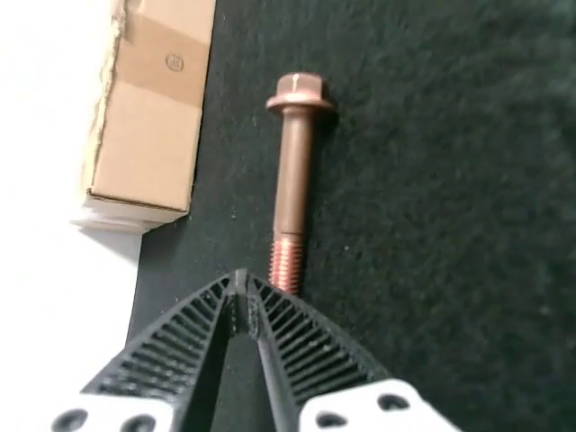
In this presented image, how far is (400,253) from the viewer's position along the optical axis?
0.109m

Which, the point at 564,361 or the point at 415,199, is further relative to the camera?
the point at 415,199

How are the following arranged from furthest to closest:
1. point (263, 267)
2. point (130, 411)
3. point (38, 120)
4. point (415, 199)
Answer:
point (38, 120)
point (263, 267)
point (415, 199)
point (130, 411)

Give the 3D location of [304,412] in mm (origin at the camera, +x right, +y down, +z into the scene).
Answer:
(5, 36, 72)

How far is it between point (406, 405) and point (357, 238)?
0.057 m

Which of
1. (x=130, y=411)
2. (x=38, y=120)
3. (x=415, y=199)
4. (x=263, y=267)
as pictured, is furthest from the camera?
(x=38, y=120)

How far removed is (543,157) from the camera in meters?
0.081

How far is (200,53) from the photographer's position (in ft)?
0.934

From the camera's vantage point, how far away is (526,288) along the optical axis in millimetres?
80

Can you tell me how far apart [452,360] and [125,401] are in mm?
69

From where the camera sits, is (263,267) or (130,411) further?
(263,267)

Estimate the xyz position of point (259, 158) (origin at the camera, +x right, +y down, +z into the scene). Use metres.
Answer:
(-0.009, -0.025, 0.196)

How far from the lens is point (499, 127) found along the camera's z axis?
0.090 m

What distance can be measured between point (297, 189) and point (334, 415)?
0.082 m

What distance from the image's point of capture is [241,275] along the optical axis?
12.0 centimetres

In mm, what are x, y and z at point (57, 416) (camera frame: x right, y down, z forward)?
(-38, 35, 69)

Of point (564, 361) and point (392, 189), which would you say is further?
point (392, 189)

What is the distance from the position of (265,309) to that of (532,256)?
0.060 m

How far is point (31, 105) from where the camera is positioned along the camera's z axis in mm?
361

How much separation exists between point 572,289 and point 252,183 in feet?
0.477

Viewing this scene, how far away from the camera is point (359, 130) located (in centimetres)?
13.1

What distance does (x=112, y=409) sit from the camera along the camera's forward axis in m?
0.071
